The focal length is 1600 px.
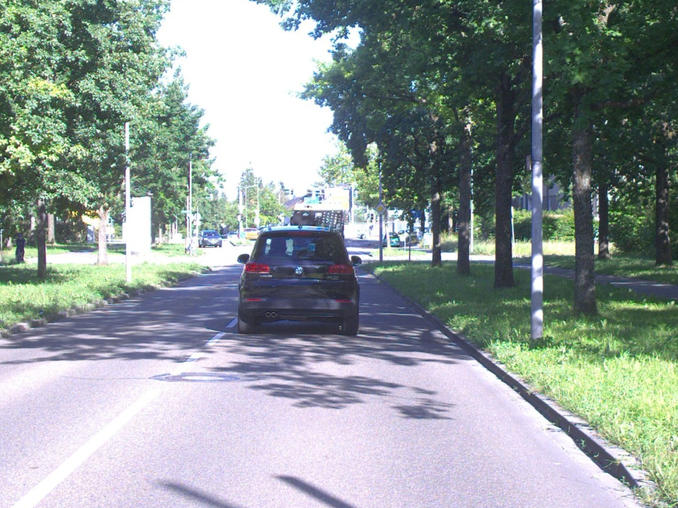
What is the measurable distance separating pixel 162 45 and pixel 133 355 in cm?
2014

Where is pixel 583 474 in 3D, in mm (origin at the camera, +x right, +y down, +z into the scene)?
(1636, 1469, 10707)

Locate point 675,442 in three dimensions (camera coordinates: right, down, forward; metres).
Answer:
(2.30, 1.28, 10.91)

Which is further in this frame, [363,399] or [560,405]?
[363,399]

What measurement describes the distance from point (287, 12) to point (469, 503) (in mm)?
18352

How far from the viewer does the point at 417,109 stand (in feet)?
173

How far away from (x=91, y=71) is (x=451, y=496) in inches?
1244

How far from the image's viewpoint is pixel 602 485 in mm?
10223

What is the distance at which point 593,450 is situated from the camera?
11.8 meters

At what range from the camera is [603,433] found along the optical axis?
11926 millimetres

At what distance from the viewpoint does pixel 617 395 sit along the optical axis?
1411 centimetres

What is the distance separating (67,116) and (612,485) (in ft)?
88.8

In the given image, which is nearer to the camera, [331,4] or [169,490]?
[169,490]

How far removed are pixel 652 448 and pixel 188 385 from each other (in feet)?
22.8

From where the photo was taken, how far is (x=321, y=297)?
23.1 meters

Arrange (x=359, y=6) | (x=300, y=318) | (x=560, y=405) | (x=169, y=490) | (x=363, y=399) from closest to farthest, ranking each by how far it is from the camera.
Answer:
(x=169, y=490) < (x=560, y=405) < (x=363, y=399) < (x=300, y=318) < (x=359, y=6)

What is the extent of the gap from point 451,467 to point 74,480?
259 cm

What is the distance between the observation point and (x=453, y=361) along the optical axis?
20.6 m

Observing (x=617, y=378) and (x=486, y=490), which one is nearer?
(x=486, y=490)

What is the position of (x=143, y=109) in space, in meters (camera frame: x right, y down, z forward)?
(-4.94, -3.64, 40.50)

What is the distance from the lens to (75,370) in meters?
19.0

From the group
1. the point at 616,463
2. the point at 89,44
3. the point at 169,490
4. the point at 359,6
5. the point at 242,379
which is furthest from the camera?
the point at 89,44

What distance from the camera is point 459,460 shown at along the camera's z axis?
11341 millimetres
